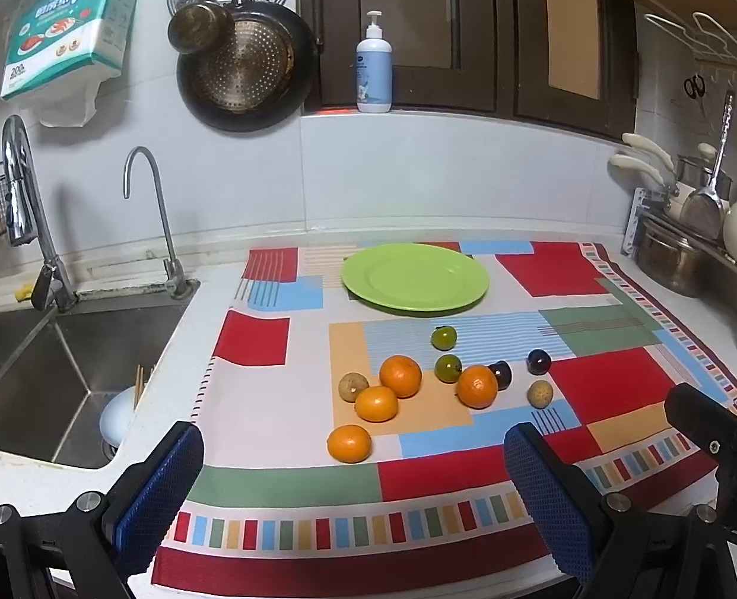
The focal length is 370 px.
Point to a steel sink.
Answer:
(20,370)

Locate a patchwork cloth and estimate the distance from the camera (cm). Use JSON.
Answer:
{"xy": [263, 411], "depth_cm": 32.4}

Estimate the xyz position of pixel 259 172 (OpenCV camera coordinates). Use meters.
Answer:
(-0.183, -0.217, 0.573)

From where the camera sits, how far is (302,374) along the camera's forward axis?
0.373m

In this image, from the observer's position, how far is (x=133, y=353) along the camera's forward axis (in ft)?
1.852

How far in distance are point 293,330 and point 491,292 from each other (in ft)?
0.972

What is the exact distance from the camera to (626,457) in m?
0.258

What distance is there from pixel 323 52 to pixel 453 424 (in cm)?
61.7

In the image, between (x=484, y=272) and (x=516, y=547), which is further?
(x=484, y=272)

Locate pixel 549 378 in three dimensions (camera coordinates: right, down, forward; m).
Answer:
(0.202, 0.085, 0.362)

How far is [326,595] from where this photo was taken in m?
0.177

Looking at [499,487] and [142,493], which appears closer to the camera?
[142,493]

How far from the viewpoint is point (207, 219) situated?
60.1cm

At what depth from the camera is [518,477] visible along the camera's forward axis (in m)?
0.094

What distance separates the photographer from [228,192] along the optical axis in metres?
0.583

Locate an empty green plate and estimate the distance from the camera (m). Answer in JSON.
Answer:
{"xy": [416, 278], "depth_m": 0.556}

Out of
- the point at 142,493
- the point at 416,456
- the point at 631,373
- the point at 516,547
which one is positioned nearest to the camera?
the point at 142,493

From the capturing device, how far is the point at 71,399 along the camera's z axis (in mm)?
529

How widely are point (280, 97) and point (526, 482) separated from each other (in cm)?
56.0

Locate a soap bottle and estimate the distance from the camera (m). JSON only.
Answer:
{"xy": [374, 67], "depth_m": 0.511}

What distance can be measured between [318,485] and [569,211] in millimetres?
705
